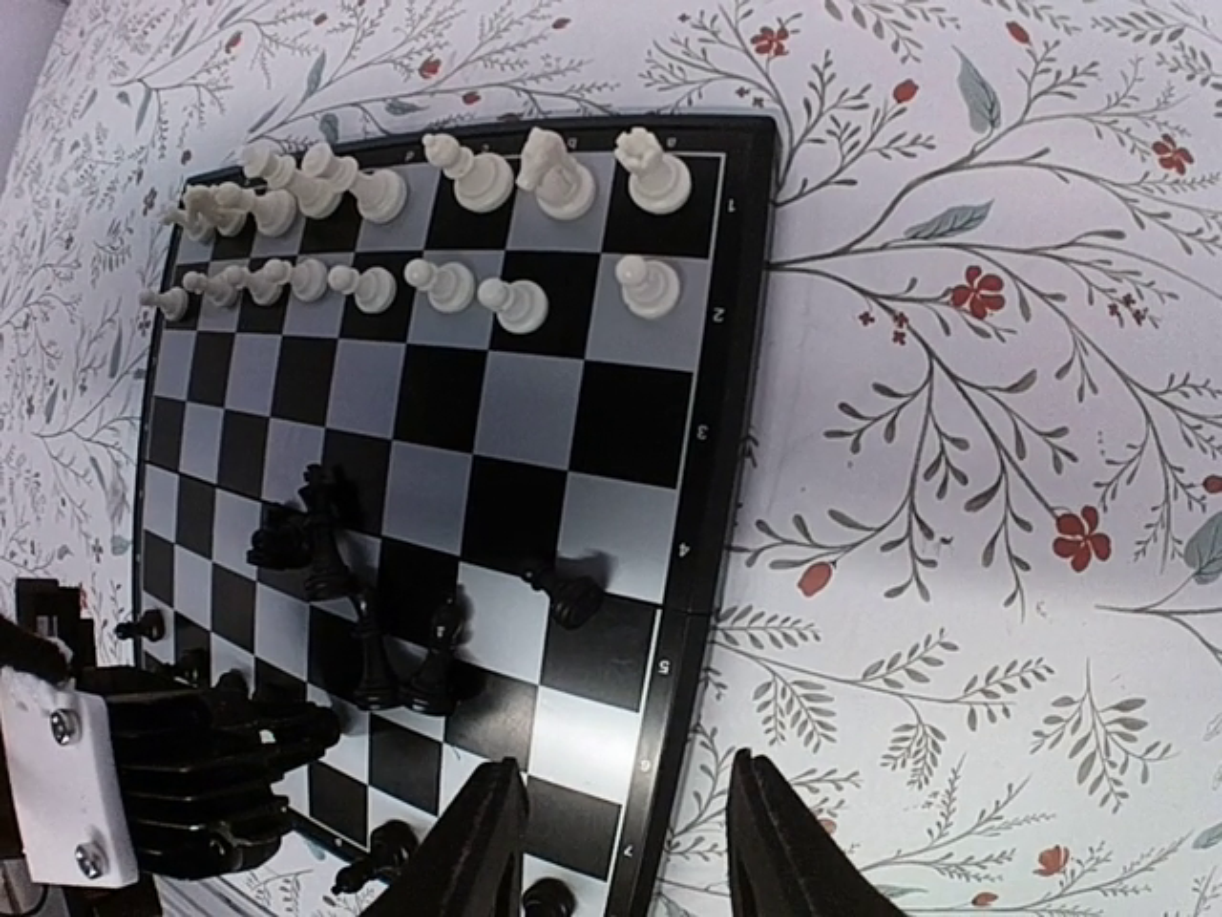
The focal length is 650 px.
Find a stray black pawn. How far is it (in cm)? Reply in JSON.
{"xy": [575, 597], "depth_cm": 16.7}
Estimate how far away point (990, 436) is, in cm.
16.0
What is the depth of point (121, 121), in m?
0.324
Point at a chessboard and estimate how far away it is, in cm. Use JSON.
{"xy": [579, 440], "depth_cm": 18.2}
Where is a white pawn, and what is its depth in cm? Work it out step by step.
Location: (520, 304)
Edge pixels: (509, 331), (514, 281)
Apparent size = sqrt((514 - 509)**2 + (331 - 281)**2) = 50 px
Real size ~ 1.4 cm
Depth = focal length * real size / apparent size = 650 * 1.4 / 50 = 18.2 cm
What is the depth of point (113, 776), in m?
0.081
